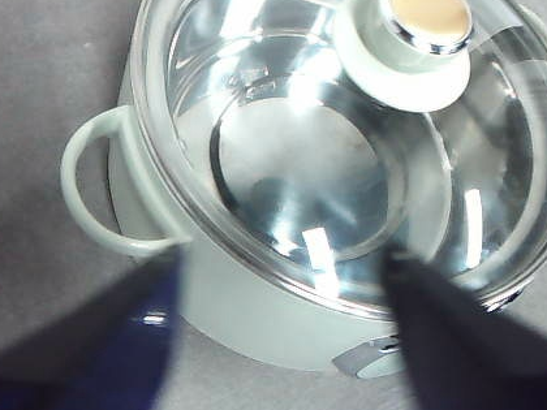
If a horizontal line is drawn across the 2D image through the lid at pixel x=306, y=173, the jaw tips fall below it.
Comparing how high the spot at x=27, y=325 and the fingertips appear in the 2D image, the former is lower.
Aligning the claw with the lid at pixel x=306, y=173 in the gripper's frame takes 1.5 centimetres to the right and 8.8 centimetres down.
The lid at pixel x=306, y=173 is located 26.2 centimetres from the end effector's fingertips.
